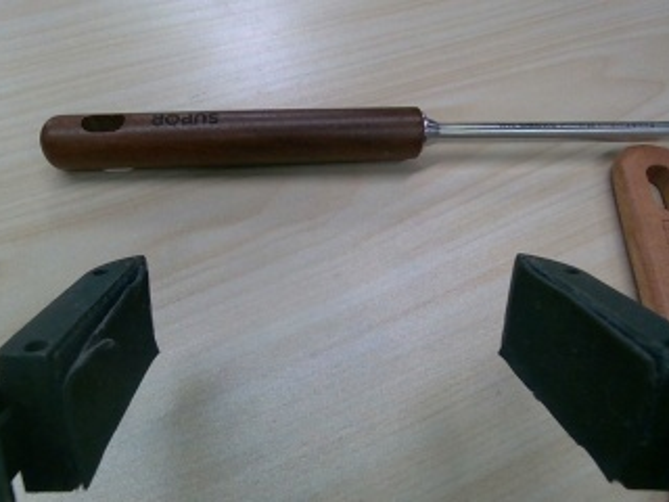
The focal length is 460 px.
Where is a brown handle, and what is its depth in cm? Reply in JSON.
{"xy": [362, 134], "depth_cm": 15.0}
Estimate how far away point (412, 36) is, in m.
0.20
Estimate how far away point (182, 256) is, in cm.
14.7
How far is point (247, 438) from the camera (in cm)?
12.1
